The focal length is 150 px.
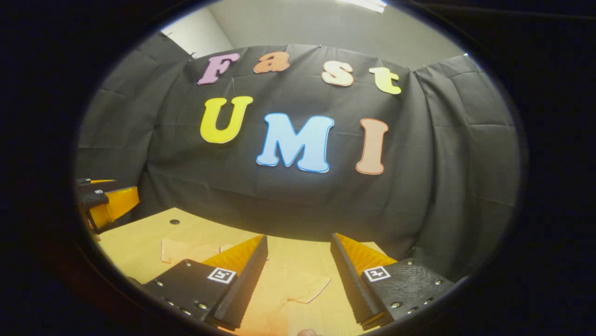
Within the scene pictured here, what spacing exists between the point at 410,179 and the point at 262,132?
2.681 feet

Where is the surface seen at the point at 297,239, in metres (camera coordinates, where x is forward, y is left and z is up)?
(0.659, 0.006, -0.370)

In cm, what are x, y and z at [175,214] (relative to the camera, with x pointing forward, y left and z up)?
(55.6, 65.4, -25.6)

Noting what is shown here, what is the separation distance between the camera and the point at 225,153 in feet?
2.184

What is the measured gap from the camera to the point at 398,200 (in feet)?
2.110

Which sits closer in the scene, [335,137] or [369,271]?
[369,271]

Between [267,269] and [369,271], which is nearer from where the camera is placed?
[369,271]

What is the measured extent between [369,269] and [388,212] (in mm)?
734

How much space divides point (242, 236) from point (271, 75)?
958 mm

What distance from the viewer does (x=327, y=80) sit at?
67.3 centimetres

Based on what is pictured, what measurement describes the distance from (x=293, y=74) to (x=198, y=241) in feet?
3.394

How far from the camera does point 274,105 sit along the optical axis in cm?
67.4

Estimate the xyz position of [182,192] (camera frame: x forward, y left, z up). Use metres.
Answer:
(0.646, 0.651, -0.135)

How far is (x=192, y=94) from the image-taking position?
663 mm

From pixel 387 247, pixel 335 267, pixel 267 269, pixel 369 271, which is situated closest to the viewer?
pixel 369 271

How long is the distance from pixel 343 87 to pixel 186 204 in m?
1.144

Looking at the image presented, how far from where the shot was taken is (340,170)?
26.12 inches

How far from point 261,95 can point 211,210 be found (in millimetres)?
726

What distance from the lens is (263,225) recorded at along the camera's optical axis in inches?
25.97

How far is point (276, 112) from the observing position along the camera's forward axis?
673 mm

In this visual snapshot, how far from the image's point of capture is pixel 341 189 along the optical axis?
66.2 cm

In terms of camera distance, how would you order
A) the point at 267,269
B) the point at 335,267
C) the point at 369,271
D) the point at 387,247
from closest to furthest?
the point at 369,271 → the point at 267,269 → the point at 335,267 → the point at 387,247

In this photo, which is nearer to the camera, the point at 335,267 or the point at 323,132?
the point at 335,267
